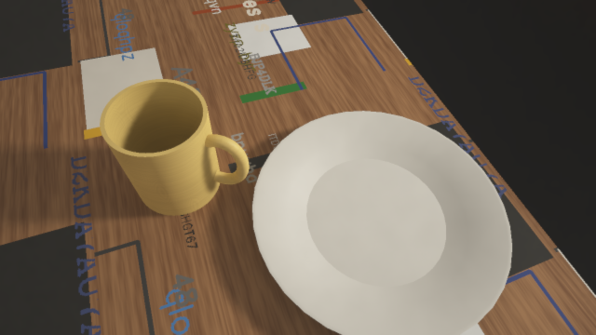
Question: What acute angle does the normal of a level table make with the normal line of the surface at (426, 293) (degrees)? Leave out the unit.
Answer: 20

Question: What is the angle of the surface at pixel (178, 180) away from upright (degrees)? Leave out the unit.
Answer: 0

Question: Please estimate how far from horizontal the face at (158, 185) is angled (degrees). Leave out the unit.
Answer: 90

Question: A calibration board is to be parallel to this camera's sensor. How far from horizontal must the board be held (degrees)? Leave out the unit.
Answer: 34

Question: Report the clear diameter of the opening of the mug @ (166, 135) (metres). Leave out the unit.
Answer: 0.07

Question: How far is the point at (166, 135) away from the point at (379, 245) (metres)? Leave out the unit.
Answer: 0.22

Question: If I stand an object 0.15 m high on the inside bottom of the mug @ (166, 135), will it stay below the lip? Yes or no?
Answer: no

